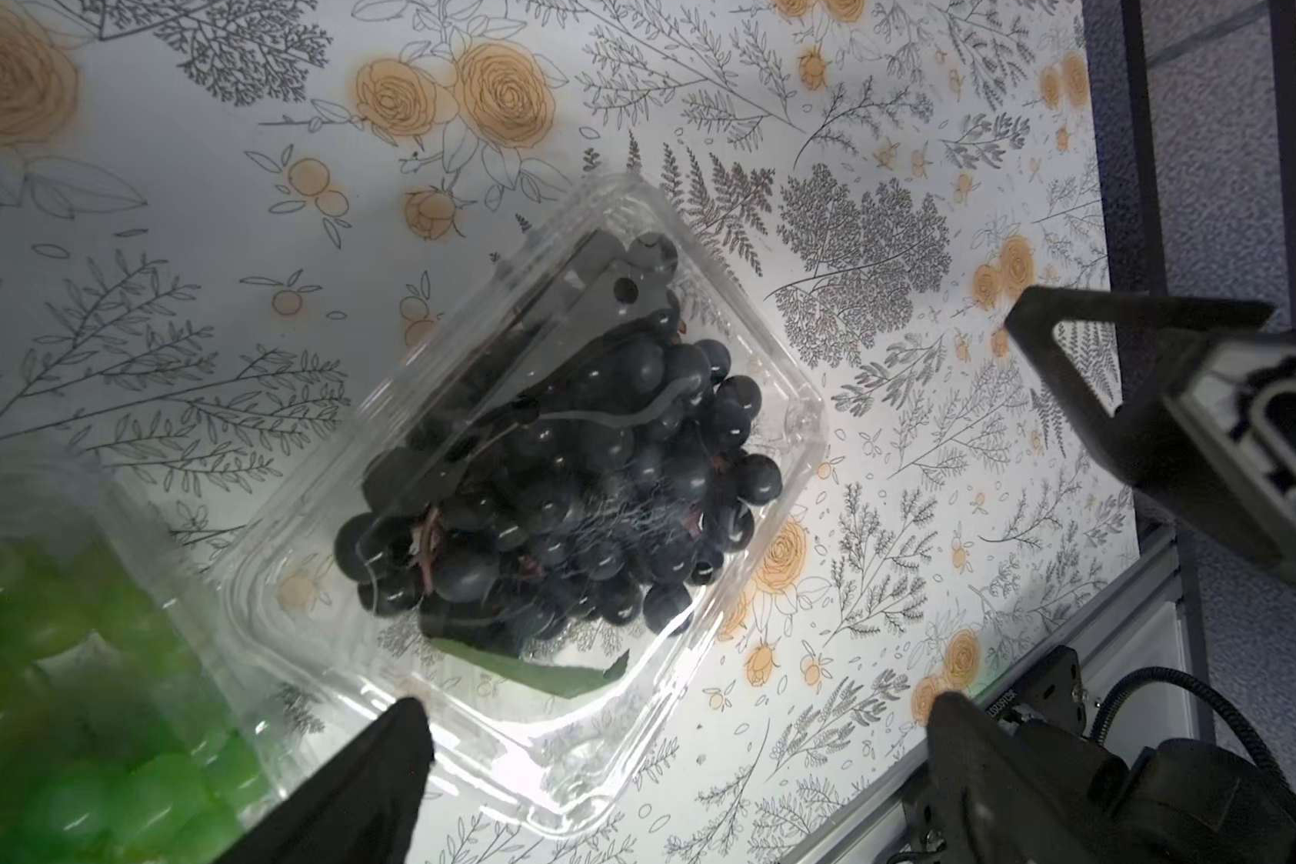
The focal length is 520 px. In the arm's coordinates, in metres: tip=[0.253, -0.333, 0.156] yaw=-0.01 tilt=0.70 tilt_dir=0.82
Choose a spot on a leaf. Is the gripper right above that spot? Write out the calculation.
Leaf: at (92, 189)
Going straight down, the gripper lands at: (509, 560)
Gap right in the picture ≈ -0.123 m
Gap up in the picture ≈ 0.118 m
Picture right, in the arm's axes = (cos(yaw), sin(yaw)) = (cos(-0.01), sin(-0.01)) = (1.000, -0.010)
Picture up, in the arm's axes = (-sin(yaw), cos(yaw)) = (0.010, 1.000)
Move = gap right · picture right + gap up · picture up = -0.123 · (1.000, -0.010) + 0.118 · (0.010, 1.000) = (-0.122, 0.119) m
Goal = tip + move = (0.253, -0.333) + (-0.122, 0.119) = (0.131, -0.214) m
Length of the move = √((-0.122)² + 0.119²) = 0.170 m
Lined up (within 0.02 m)? 0.170 ≥ 0.02, so no
